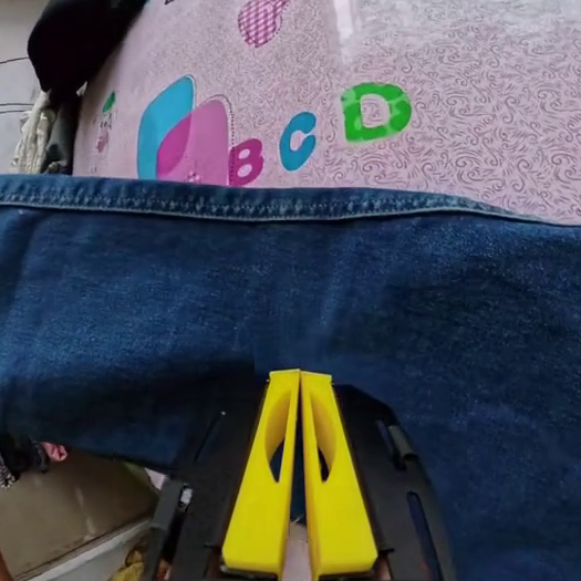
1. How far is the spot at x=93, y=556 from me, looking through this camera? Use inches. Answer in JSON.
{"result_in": 53.1}
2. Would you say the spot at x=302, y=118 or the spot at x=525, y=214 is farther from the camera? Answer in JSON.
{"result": "spot at x=302, y=118"}
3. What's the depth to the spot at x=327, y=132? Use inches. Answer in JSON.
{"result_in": 9.6}
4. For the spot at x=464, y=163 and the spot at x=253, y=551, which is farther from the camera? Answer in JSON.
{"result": "spot at x=464, y=163"}
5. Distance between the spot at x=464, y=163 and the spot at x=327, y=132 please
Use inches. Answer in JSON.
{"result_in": 4.4}
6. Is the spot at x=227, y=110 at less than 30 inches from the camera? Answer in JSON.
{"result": true}
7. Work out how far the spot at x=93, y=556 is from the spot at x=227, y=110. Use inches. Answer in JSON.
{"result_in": 101.3}
